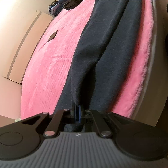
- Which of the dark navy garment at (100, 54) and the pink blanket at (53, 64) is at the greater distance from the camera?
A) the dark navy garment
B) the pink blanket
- B) the pink blanket
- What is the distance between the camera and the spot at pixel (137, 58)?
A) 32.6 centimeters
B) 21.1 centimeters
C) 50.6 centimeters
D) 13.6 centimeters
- D) 13.6 centimeters
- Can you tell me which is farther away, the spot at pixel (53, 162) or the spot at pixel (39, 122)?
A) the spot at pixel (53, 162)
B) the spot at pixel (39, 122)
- B) the spot at pixel (39, 122)
